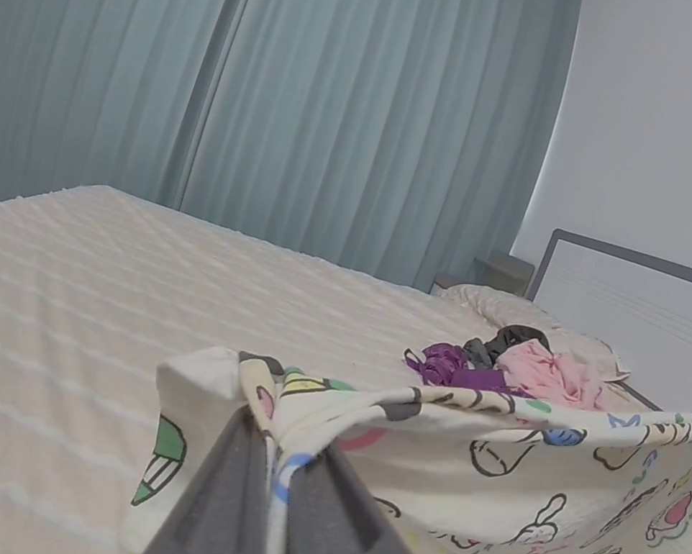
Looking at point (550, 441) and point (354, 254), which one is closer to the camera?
point (550, 441)

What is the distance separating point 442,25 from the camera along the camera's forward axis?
5.165ft

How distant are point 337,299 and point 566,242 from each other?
3.836ft

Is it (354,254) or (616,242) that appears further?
(354,254)

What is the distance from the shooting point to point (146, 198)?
5.022 feet

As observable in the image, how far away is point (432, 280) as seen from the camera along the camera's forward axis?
6.629 ft

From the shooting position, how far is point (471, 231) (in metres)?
1.978

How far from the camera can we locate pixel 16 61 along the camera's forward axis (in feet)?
3.913

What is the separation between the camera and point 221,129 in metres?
1.527

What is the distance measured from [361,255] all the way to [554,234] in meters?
0.930

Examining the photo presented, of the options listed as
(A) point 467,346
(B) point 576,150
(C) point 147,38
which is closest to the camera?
(A) point 467,346

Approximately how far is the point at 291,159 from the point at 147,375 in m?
1.368

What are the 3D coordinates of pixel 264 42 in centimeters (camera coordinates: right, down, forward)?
(-34.1, -105.4, 144.5)

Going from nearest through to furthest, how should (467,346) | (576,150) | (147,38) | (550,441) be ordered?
1. (550,441)
2. (467,346)
3. (147,38)
4. (576,150)

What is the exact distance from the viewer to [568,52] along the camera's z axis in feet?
5.707

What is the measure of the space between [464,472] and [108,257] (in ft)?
2.660

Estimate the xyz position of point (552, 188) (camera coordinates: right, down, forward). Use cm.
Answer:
(107.6, -42.0, 180.7)

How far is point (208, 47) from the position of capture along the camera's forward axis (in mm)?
1396

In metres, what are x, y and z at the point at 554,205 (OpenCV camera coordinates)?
(1.052, -0.324, 1.765)

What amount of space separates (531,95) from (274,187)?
4.757ft

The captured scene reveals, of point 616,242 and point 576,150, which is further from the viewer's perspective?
point 576,150

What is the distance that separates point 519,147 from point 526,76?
382mm

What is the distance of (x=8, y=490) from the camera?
20.8 centimetres
